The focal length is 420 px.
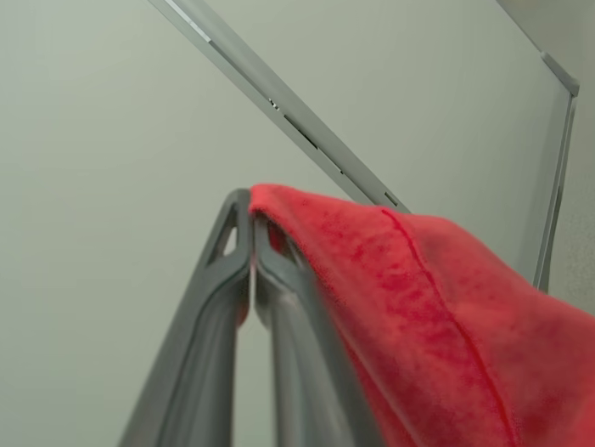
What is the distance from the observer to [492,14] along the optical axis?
4.117ft

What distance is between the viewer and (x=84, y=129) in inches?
20.69

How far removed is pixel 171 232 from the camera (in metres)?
0.556

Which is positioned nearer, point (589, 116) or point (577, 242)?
point (577, 242)

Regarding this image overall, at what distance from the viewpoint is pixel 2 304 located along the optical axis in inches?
16.43

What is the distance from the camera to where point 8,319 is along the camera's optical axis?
418mm

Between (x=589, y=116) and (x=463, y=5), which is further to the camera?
(x=463, y=5)

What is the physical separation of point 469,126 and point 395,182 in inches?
12.65

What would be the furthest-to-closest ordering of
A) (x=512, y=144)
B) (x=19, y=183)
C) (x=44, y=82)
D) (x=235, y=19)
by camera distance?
1. (x=512, y=144)
2. (x=235, y=19)
3. (x=44, y=82)
4. (x=19, y=183)

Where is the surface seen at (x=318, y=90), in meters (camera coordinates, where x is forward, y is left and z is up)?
(0.788, -0.043, 0.258)

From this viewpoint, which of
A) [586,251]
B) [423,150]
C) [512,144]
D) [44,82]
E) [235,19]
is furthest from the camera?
[512,144]

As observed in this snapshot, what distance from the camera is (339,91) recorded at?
0.818m

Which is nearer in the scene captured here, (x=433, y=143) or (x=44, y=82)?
(x=44, y=82)

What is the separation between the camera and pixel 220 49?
0.700 m

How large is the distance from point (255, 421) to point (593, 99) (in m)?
0.789

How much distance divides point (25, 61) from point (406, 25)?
0.850 metres

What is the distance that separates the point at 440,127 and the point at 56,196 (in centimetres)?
80.7

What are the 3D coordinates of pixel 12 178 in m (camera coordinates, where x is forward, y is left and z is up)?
(0.458, 0.349, 0.053)

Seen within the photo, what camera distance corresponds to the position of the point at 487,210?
38.43 inches

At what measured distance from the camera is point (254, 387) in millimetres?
561

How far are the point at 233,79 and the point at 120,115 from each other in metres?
0.221

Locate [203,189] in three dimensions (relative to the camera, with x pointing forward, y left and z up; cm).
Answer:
(60.1, 13.9, 5.1)
